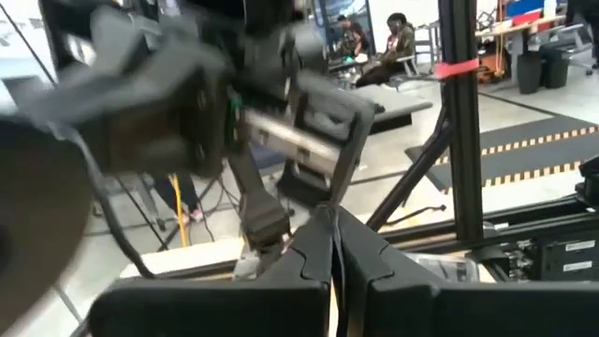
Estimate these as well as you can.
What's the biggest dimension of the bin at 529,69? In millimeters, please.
That's around 453 millimeters.
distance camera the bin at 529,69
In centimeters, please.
Its depth is about 334.7 centimeters.
